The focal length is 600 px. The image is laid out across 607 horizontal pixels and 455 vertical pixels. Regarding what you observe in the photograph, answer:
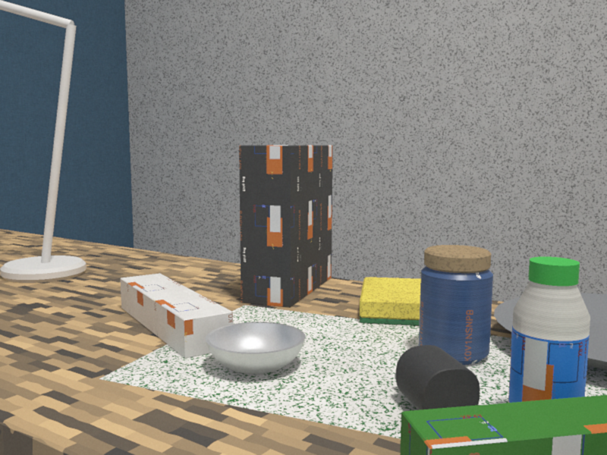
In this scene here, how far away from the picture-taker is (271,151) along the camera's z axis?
0.67m

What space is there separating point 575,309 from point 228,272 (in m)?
0.57

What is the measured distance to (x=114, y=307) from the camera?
2.245 feet

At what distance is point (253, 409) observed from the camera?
1.386 ft

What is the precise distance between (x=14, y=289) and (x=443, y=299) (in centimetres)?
55.8

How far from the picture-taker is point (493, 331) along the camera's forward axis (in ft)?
1.98

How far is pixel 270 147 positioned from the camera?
26.25 inches

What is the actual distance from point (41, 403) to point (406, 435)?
0.27m

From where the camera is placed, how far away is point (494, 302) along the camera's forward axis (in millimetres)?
712

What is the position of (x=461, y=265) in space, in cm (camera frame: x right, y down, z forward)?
(13.1, 3.2, 49.3)

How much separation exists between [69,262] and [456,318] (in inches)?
23.01

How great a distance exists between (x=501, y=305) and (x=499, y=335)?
36 mm

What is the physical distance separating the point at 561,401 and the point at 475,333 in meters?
0.17

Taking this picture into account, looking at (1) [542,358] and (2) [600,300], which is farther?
(2) [600,300]

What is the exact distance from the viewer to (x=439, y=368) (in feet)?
1.29

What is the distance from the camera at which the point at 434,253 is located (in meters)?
0.51

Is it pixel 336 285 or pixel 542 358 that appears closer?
pixel 542 358

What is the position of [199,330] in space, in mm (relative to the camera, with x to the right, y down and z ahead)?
(-91, 91, 526)

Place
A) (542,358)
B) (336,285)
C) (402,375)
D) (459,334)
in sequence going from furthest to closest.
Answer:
1. (336,285)
2. (459,334)
3. (402,375)
4. (542,358)

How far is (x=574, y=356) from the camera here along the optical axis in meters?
0.37

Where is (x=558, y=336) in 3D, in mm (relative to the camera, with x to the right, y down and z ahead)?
(157, 67, 367)

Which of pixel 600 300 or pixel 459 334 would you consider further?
pixel 600 300

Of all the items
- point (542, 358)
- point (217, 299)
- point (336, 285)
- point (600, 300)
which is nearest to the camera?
point (542, 358)
